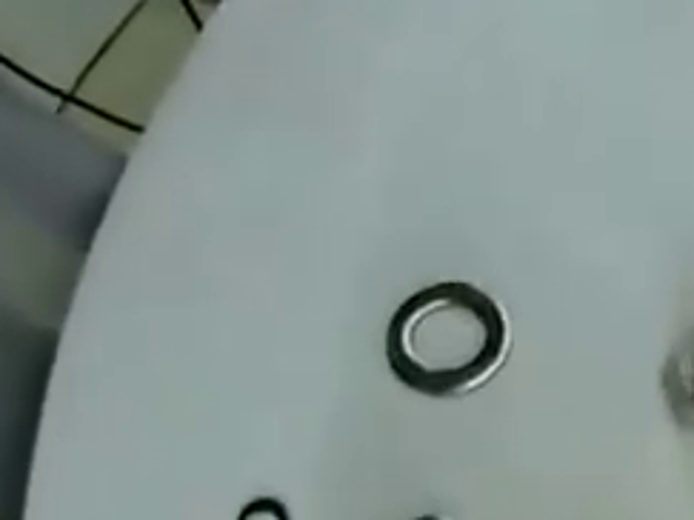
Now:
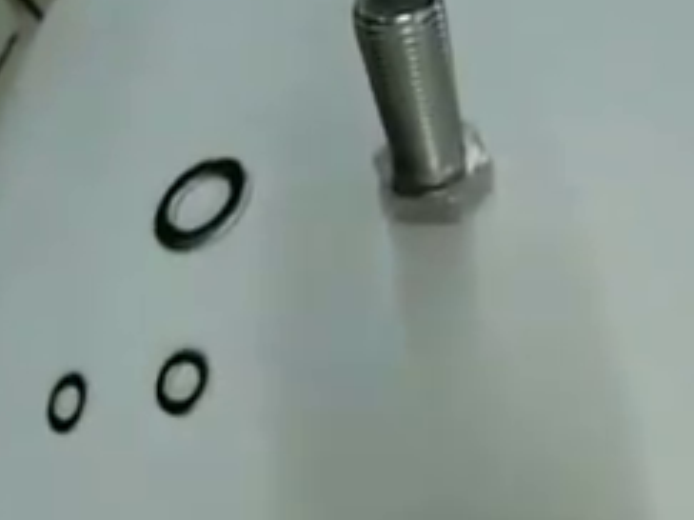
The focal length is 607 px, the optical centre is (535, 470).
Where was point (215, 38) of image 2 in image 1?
[443, 116]
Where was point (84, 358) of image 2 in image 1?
[286, 483]
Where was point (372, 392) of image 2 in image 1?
out of view
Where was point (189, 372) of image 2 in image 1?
out of view
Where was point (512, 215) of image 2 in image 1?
out of view
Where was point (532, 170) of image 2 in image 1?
out of view
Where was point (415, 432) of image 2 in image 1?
out of view
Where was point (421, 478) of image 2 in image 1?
out of view
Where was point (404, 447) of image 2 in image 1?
out of view
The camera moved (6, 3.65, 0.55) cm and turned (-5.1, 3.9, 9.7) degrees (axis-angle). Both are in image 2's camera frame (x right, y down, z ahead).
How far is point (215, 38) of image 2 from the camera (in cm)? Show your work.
Match in image 1: (443, 116)
Lens distortion: too large to triangulate
Depth by eye: about 17.3 cm
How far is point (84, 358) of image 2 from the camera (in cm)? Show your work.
Match in image 1: (286, 483)
Lens distortion: too large to triangulate
Depth by eye: about 14.6 cm
